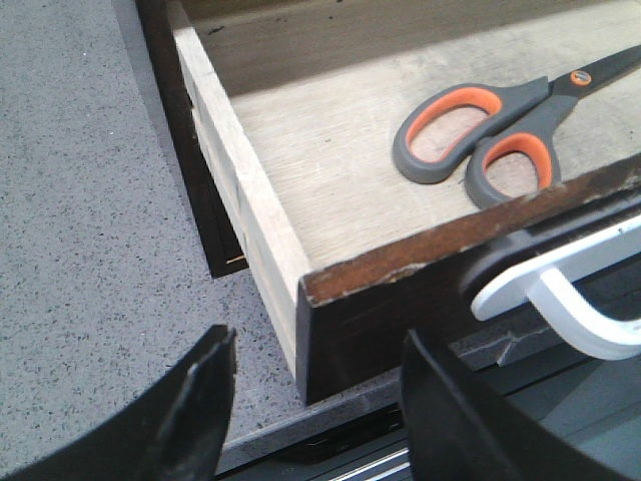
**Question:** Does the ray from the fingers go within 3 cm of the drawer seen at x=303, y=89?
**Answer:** No

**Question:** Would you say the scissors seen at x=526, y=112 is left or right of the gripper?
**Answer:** Right

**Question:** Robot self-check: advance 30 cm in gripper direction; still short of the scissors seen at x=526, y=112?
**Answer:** No

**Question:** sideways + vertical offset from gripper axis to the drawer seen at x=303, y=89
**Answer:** 0.7 cm to the left, 4.3 cm up

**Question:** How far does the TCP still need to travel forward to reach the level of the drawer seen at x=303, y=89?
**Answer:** 19.0 cm

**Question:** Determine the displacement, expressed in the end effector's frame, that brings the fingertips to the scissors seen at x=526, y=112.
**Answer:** 10.9 cm to the right, 3.4 cm up, 16.3 cm forward

